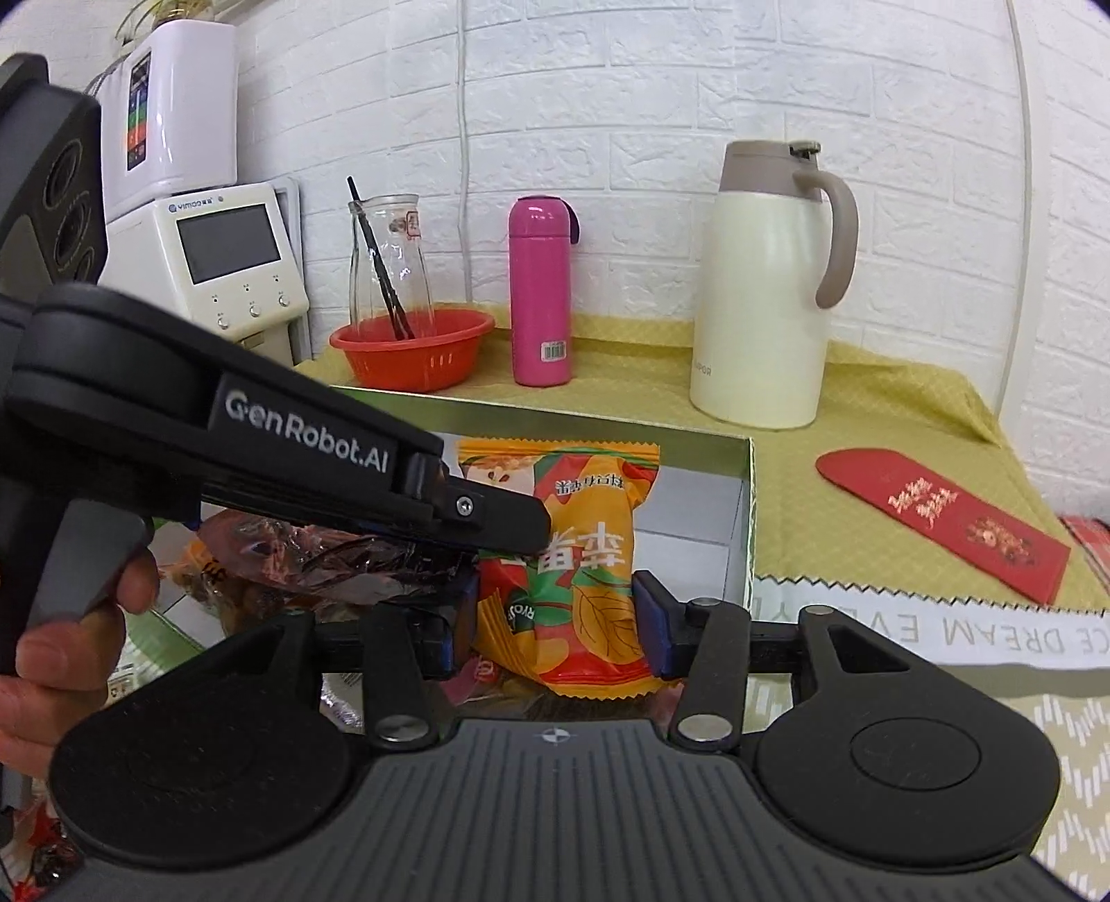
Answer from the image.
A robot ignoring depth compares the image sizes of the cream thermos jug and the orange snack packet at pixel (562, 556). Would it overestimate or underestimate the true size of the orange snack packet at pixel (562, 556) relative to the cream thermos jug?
overestimate
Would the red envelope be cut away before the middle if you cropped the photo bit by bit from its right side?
yes
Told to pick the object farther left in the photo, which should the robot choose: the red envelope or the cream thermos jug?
the cream thermos jug
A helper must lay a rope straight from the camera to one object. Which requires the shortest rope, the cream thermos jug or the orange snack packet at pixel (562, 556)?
the orange snack packet
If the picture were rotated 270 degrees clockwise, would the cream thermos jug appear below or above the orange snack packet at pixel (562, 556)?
above
